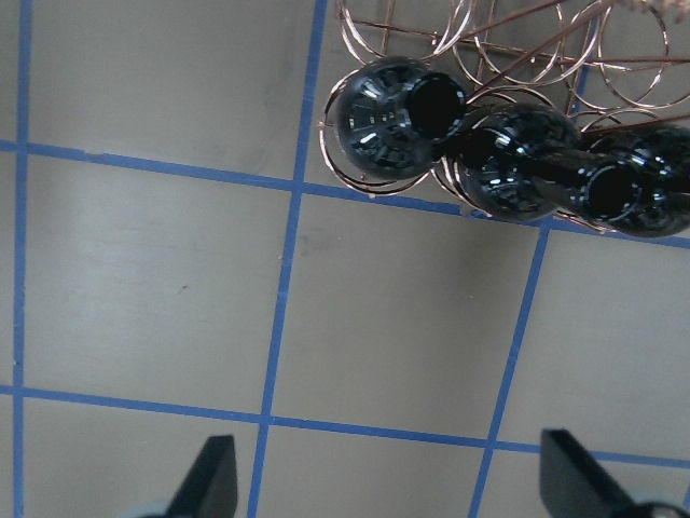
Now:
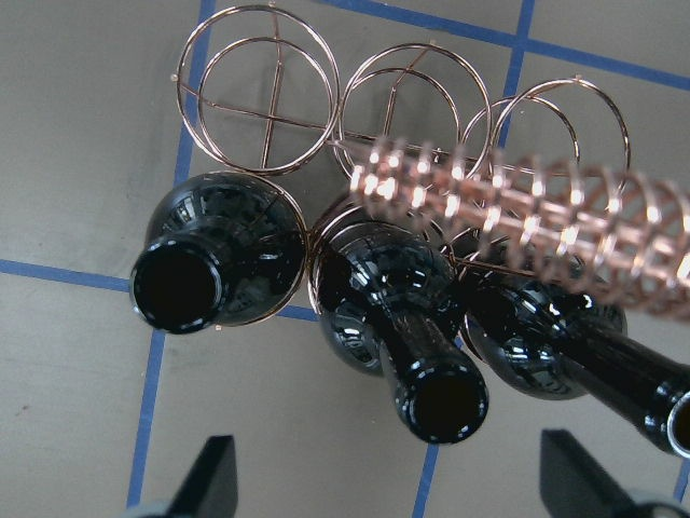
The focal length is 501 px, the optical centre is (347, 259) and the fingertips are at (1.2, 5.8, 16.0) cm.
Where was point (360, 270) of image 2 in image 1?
[500, 135]
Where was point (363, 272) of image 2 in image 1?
[503, 136]
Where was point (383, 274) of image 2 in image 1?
[521, 134]
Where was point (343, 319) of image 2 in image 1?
[489, 174]
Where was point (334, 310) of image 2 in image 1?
[481, 168]
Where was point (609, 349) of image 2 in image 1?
out of view
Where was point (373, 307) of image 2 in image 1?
[519, 157]
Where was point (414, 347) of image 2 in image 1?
[571, 165]
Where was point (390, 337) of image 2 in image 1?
[543, 170]
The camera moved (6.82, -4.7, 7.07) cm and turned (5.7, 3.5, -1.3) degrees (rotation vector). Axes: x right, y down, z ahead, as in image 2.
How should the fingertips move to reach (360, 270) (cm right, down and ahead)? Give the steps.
Match in image 1: (500, 135)
Lens distortion: small
Corrected for the turn = (500, 135) rotated by (-5.7, -3.5, 1.3) degrees = (467, 191)
Disparity in x = 467 − 360 = 107 px
Pixels from centre = 467 − 347 = 120 px
Depth = (focal length × move right − pixels from centre × move ahead) ÷ disparity = (501 × 6.82 − 120 × 7.07) ÷ 107 = (3416.82 − 848.4) ÷ 107 = 2568.42 ÷ 107 = 24.0 cm
Right of the camera = (x − centre x) × depth ÷ focal length = (360 − 347) × 24.0 ÷ 501 = 0.6 cm
Down from the camera = (y − centre y) × depth ÷ focal length = (270 − 259) × 24.0 ÷ 501 = 0.5 cm
From the fingertips = (right, down, depth) − fingertips = (0.6, 0.5, 24.0) − (1.2, 5.8, 16.0) = (-0.6, -5.3, 8.0) cm
Between the fingers? no
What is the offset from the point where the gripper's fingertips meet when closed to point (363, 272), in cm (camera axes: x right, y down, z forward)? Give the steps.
Match in image 1: (503, 136)
Lens distortion: small
Corrected for the turn = (503, 136) rotated by (-5.7, -3.5, 1.3) degrees = (470, 192)
Disparity in x = 470 − 363 = 107 px
Pixels from centre = 470 − 347 = 123 px
Depth = (focal length × move right − pixels from centre × move ahead) ÷ disparity = (501 × 6.82 − 123 × 7.07) ÷ 107 = (3416.82 − 869.61) ÷ 107 = 2547.21 ÷ 107 = 23.8 cm
Right of the camera = (x − centre x) × depth ÷ focal length = (363 − 347) × 23.8 ÷ 501 = 0.8 cm
Down from the camera = (y − centre y) × depth ÷ focal length = (272 − 259) × 23.8 ÷ 501 = 0.6 cm
From the fingertips = (right, down, depth) − fingertips = (0.8, 0.6, 23.8) − (1.2, 5.8, 16.0) = (-0.4, -5.2, 7.8) cm
Between the fingers? no
